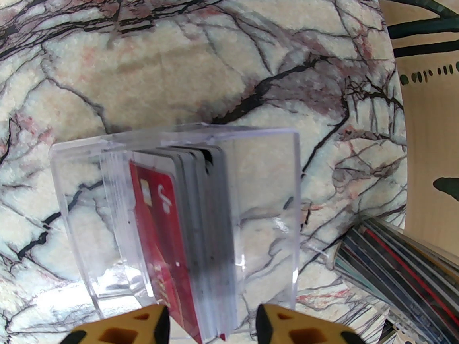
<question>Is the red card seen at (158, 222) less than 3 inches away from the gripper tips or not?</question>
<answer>Yep.</answer>
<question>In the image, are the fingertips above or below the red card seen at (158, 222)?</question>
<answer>Below.</answer>
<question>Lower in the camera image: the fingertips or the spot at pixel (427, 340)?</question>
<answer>The spot at pixel (427, 340).</answer>
